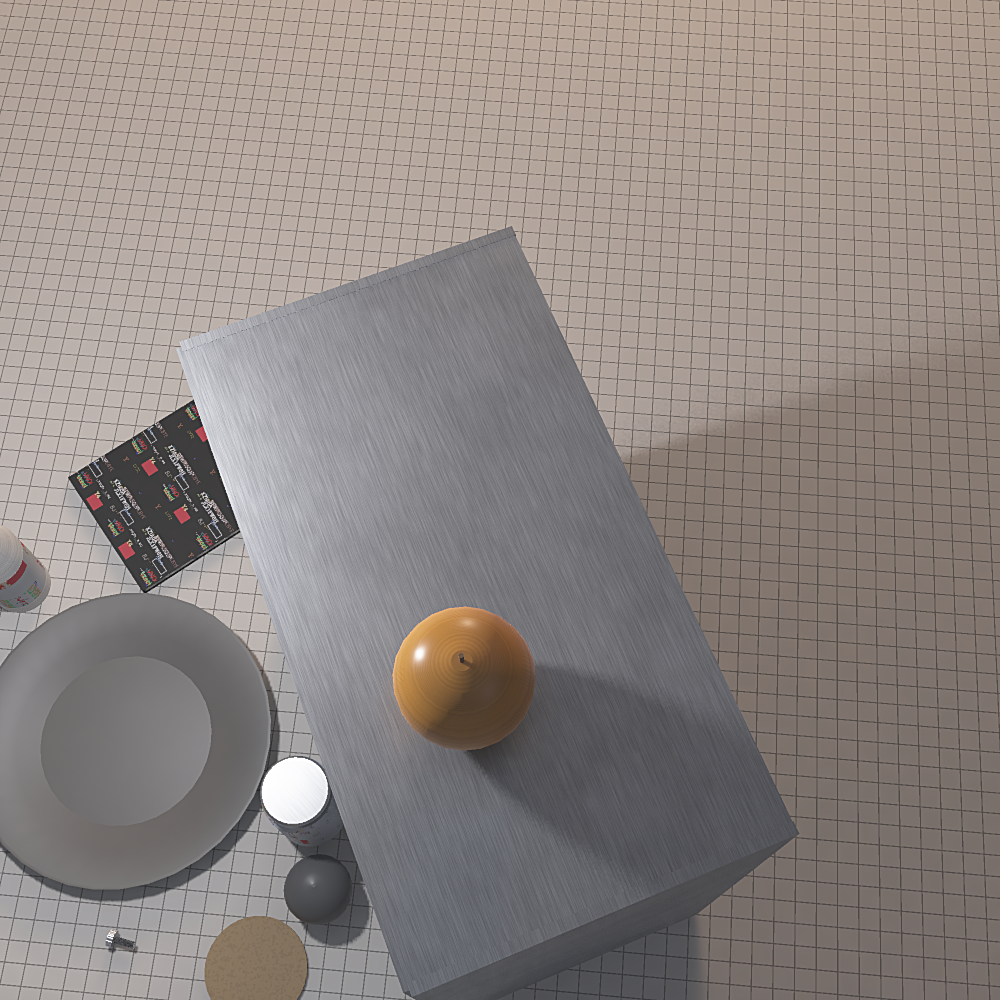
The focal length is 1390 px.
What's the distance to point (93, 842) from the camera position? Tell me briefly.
119.0 cm or so.
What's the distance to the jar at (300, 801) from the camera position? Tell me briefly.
110.8 cm or so.
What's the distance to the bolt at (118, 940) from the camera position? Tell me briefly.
115.9 cm or so.
